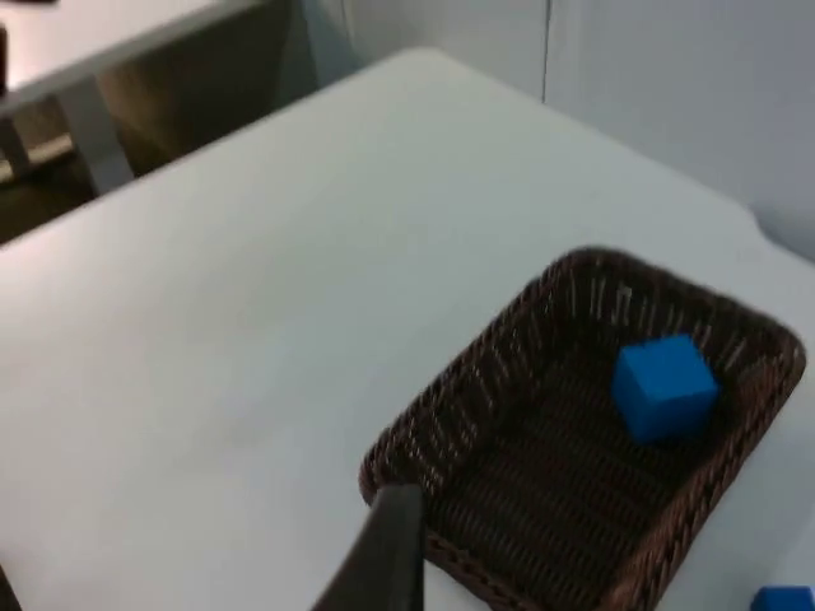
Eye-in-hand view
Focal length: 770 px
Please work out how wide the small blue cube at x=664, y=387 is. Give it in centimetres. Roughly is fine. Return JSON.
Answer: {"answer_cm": 7}
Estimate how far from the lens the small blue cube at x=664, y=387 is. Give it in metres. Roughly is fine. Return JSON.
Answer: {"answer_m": 0.53}
